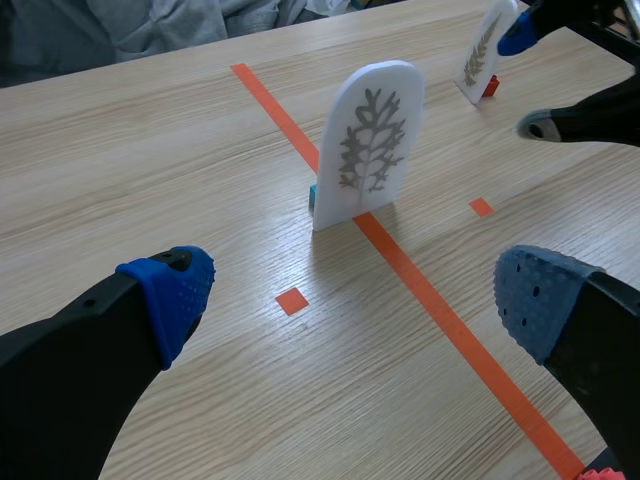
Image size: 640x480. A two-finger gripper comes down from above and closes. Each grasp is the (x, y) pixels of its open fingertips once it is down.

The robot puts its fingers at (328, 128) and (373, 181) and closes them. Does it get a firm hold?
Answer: No

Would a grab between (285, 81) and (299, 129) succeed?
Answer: No

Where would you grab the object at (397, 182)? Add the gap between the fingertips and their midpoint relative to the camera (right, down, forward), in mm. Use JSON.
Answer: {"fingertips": [[328, 96], [438, 107]], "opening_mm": 80, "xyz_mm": [43, -105, 284]}

